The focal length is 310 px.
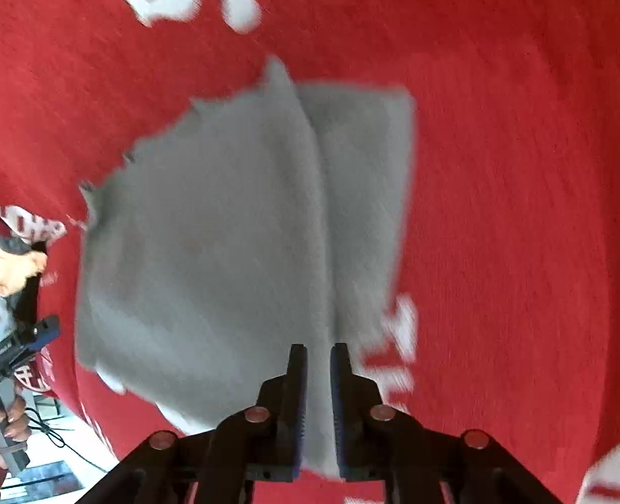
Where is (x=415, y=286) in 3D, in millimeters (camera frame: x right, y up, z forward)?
(57, -19, 162)

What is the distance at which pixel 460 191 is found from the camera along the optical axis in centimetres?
15.9

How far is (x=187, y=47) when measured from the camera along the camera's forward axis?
0.181 m

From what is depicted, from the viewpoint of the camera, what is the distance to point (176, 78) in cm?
21.4

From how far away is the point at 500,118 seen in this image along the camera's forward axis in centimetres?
15.6

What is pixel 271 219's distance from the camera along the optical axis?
0.218 m

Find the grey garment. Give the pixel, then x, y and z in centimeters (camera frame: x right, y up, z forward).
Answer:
[232, 244], at (-6.0, 0.6, 23.5)

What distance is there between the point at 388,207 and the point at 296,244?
6.4 cm

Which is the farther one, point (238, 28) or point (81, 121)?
point (81, 121)

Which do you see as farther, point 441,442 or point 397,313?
point 397,313

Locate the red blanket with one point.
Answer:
(525, 184)

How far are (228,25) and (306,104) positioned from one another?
86 mm

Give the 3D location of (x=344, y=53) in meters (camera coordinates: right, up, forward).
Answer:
(0.024, 0.146, 0.194)

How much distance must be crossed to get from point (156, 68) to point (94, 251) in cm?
30.0

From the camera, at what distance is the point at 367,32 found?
17.4 cm

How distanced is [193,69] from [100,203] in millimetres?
262

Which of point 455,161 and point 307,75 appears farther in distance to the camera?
point 307,75

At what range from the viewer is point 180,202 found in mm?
283

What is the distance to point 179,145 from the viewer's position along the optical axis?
291 millimetres
